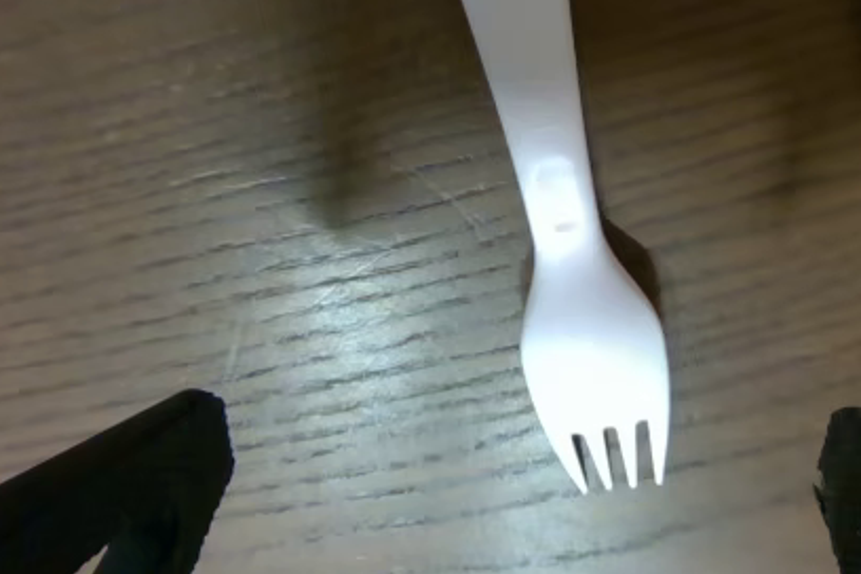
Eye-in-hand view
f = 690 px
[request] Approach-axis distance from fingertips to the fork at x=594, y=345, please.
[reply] 29 mm along the approach axis.
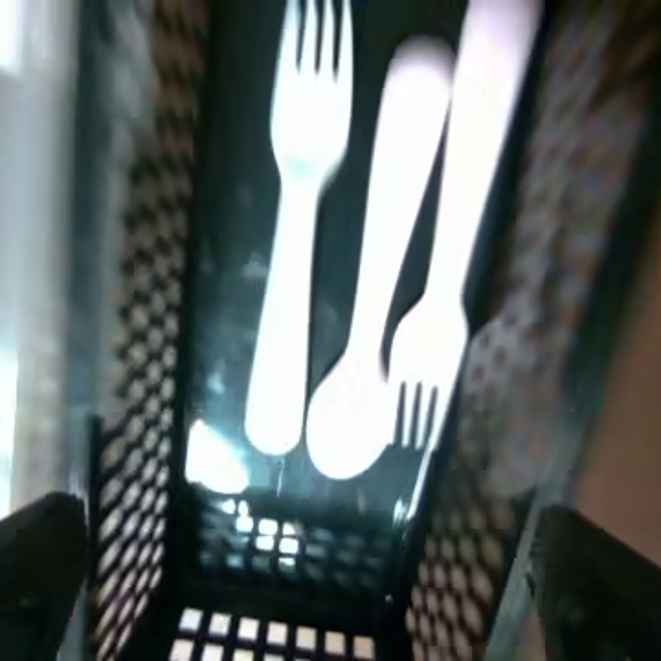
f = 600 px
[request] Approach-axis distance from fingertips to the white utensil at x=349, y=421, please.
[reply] 120 mm along the approach axis.
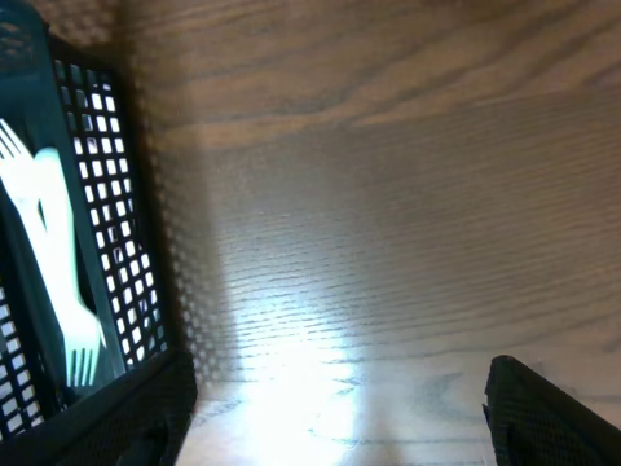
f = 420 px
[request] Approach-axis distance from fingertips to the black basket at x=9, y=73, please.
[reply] 205 mm along the approach axis.
